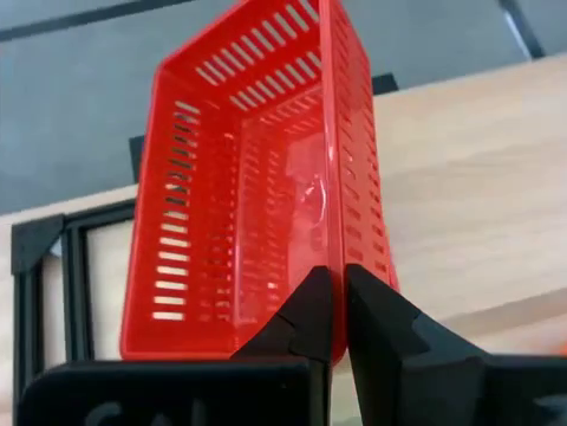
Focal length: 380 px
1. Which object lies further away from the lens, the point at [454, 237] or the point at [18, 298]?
The point at [18, 298].
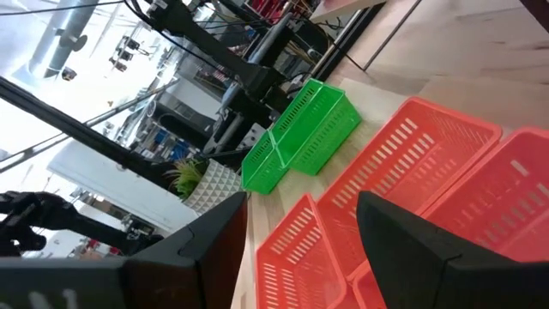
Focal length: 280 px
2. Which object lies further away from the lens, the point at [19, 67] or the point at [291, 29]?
The point at [19, 67].
